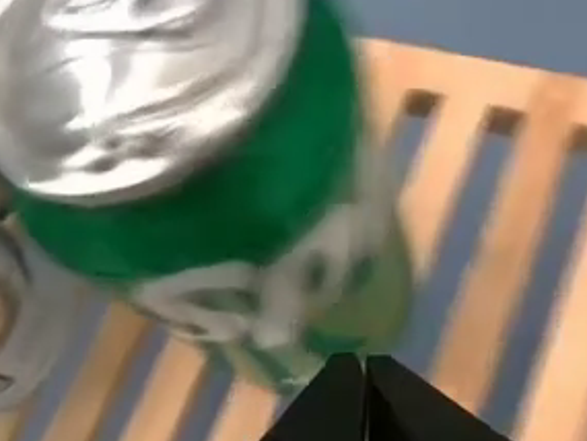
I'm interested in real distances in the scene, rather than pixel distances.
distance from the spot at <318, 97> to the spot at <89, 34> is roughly 36 mm
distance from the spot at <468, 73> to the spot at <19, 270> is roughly 156 mm
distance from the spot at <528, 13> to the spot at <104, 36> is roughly 373 mm
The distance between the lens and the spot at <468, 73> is 230 mm.
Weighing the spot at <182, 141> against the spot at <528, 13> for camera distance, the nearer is the spot at <182, 141>.
